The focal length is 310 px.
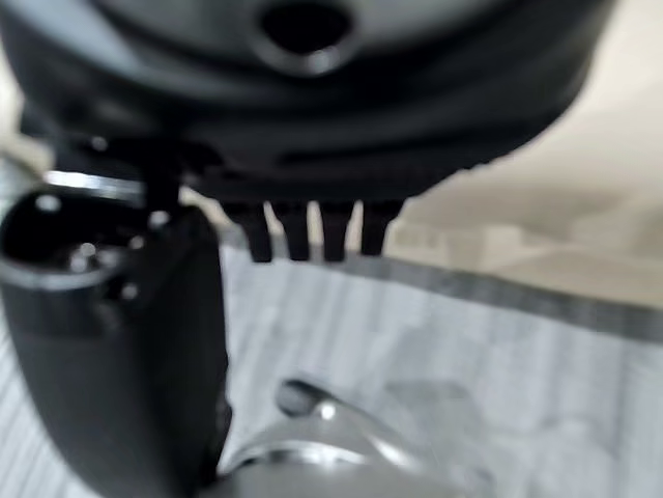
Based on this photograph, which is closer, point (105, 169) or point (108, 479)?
point (105, 169)

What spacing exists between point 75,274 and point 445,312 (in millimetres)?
575

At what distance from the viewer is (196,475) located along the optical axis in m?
0.11

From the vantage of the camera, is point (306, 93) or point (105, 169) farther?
point (105, 169)

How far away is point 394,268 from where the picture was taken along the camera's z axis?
611 mm

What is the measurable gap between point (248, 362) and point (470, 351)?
42.6cm

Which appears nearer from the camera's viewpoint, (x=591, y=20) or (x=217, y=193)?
(x=591, y=20)

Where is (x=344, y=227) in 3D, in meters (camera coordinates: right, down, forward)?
(0.005, -0.012, 0.121)

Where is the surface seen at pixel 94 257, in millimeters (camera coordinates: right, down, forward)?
(-52, 0, 69)

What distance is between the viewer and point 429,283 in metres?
0.59

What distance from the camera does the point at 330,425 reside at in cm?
17.5

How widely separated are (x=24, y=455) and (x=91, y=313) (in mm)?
1135

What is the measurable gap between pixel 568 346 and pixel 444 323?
19.0 cm

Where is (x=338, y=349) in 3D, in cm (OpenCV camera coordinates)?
(1.5, 17.1, 59.2)

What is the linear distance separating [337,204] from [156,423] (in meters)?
0.09

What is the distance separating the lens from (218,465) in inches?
5.19

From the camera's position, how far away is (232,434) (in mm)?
605

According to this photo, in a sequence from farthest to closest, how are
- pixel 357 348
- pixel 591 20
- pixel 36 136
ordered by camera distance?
pixel 357 348
pixel 36 136
pixel 591 20

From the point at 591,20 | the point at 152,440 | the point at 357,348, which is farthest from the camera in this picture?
the point at 357,348

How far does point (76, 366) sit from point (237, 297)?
640mm

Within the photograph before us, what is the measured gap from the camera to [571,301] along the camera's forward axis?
1.713 feet

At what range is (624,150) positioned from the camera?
0.828ft

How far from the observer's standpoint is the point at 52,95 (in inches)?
1.96
